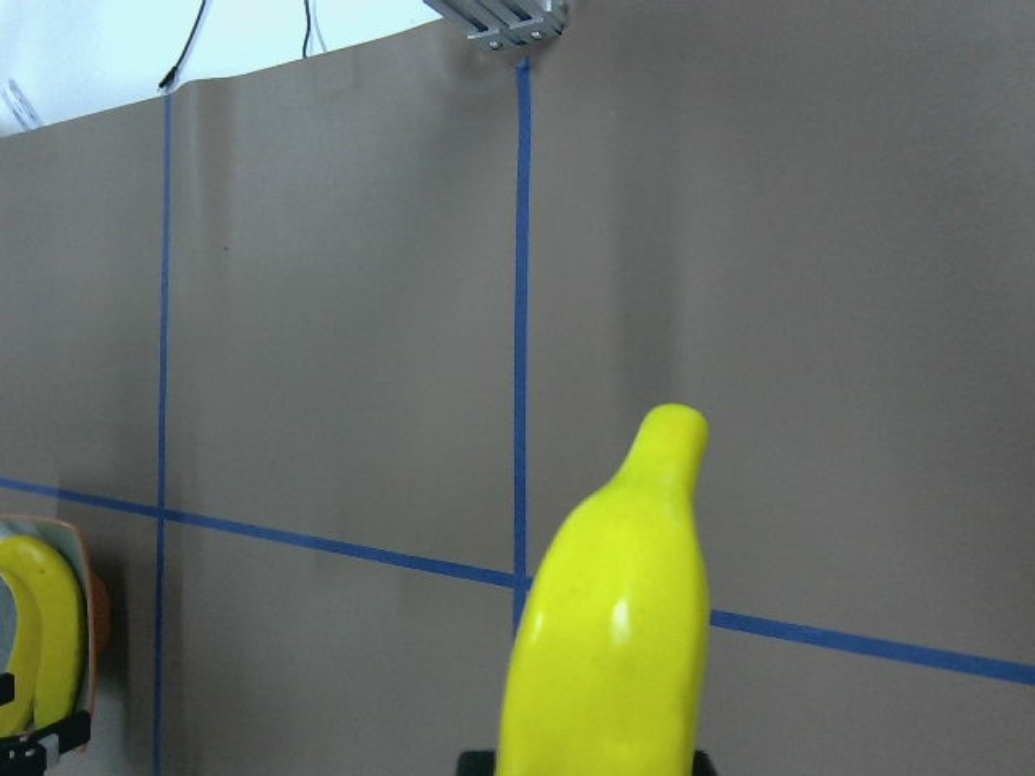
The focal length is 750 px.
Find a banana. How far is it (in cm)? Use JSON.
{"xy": [605, 674], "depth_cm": 10.5}
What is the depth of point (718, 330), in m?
0.44
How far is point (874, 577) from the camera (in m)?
0.37
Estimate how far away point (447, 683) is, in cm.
56.8
